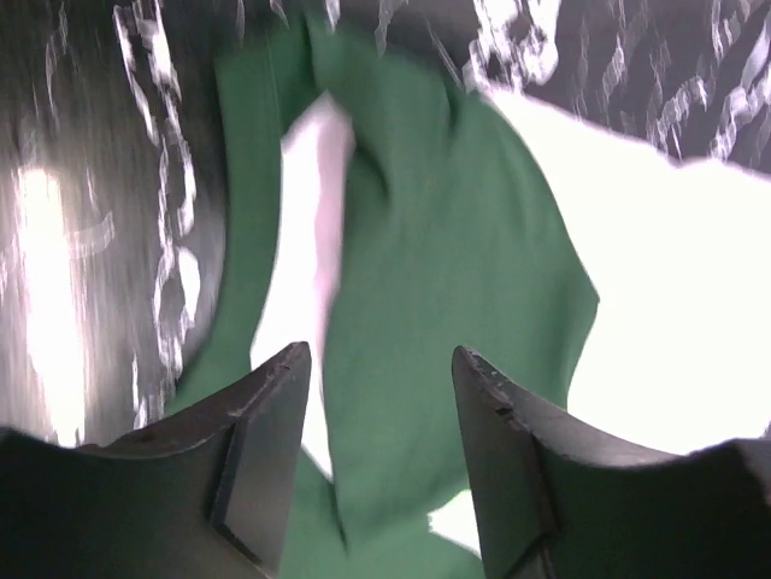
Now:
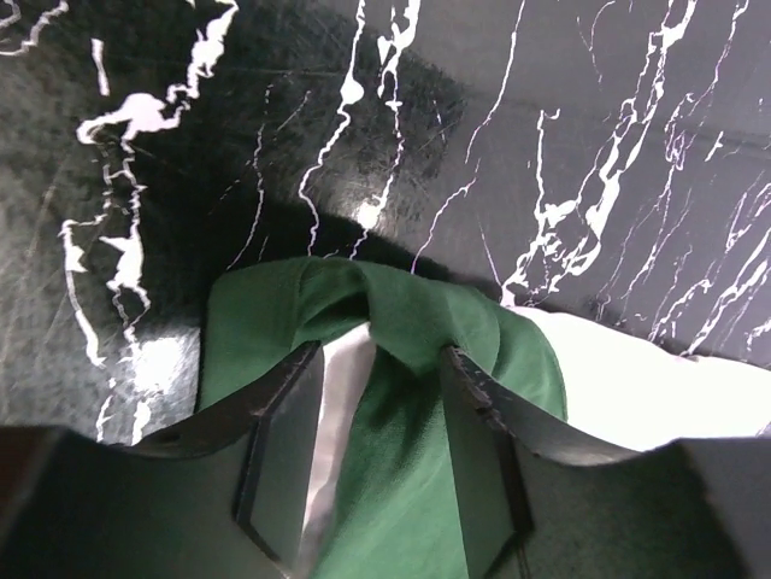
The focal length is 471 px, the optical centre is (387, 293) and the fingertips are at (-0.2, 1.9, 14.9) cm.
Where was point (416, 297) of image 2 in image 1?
[356, 64]
